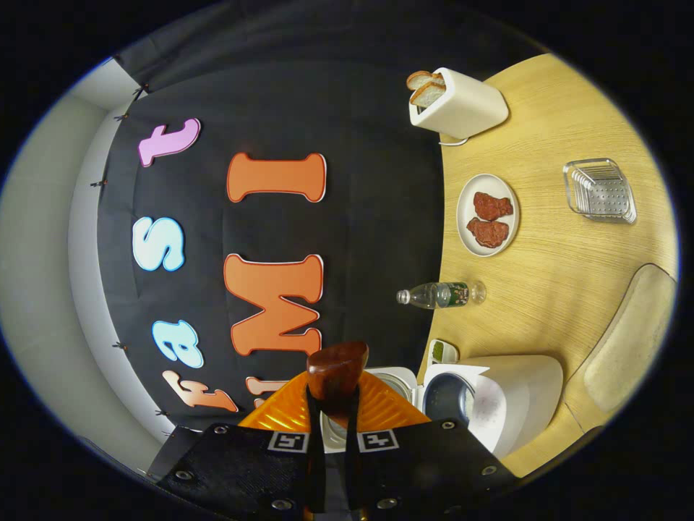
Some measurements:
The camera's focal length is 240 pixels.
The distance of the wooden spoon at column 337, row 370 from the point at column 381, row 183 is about 662 millimeters.
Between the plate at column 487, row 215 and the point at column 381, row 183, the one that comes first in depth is the plate at column 487, row 215.
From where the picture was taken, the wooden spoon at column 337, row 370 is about 87 millimeters away.
